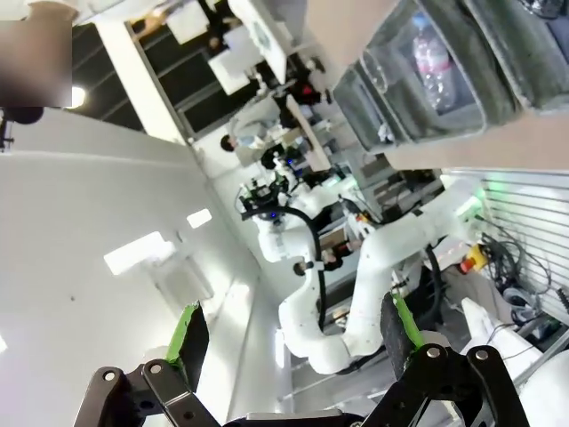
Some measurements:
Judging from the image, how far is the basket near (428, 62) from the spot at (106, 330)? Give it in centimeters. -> Roughly 214.9 cm.
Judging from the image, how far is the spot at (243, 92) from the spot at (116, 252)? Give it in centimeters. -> Roughly 475.5 cm.
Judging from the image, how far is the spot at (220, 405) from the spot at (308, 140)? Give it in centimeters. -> Roughly 225.9 cm.
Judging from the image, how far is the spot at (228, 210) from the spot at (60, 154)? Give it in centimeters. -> Roughly 425.1 cm.
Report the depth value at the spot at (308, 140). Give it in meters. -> Roughly 2.358 m.
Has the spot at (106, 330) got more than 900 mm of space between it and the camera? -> Yep.
